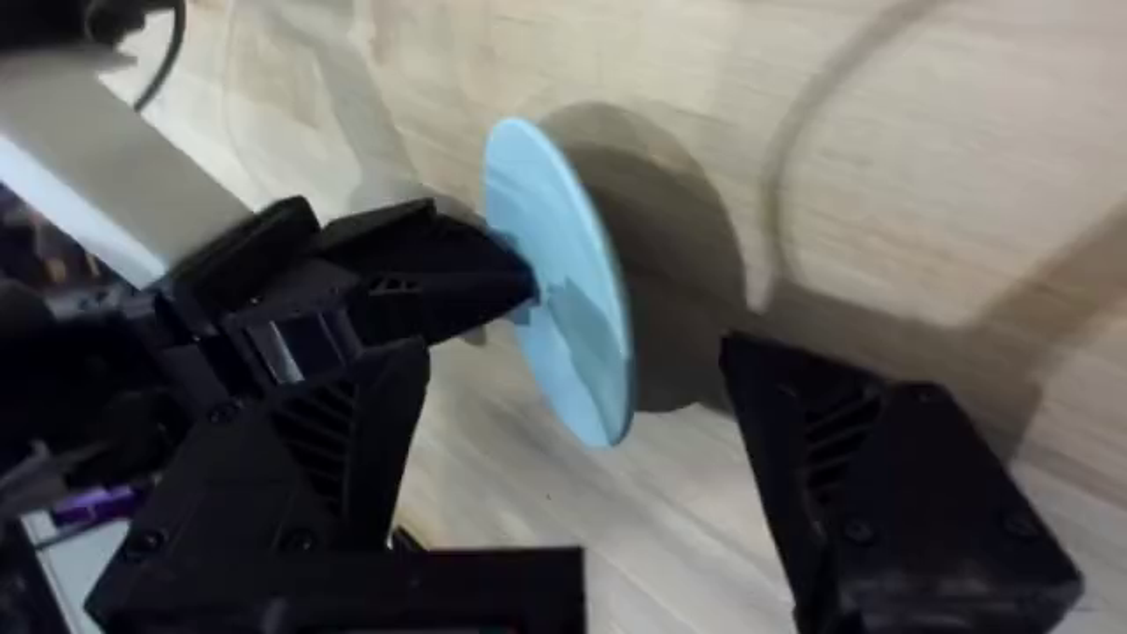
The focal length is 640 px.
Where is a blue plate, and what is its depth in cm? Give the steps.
Pixel: (564, 302)
Endpoints: (520, 118), (605, 446)
Span in the image = sqrt((605 - 520)^2 + (446 - 118)^2) = 339 px
Real span ≈ 10.7 cm
Depth = focal length * real span / span in the image = 640 * 10.7 / 339 = 20.2 cm
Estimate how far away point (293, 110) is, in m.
0.36
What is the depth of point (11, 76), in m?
0.23
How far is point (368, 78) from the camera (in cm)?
29.8
